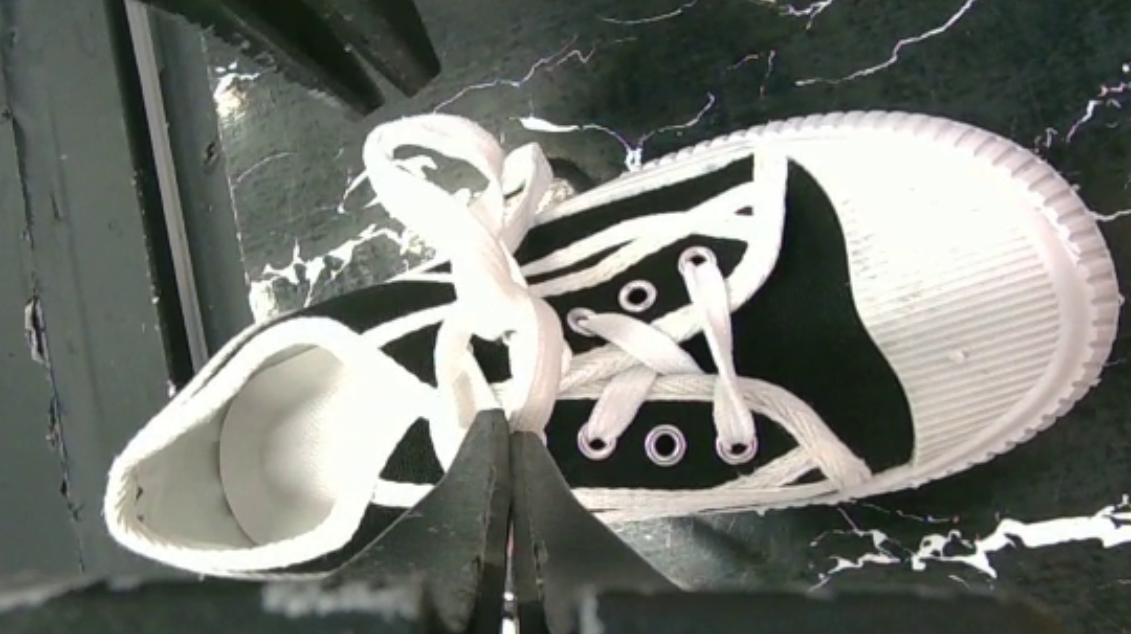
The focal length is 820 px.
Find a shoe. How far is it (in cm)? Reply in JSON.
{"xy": [815, 310], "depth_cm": 17.9}
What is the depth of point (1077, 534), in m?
0.19
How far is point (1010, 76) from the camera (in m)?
0.20
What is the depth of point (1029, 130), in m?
0.20
